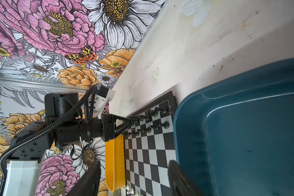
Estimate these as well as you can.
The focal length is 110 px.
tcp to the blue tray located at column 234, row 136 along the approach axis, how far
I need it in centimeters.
Estimated 6.1 centimeters.
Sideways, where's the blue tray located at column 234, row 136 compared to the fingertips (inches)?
Maybe 5.9 inches right.
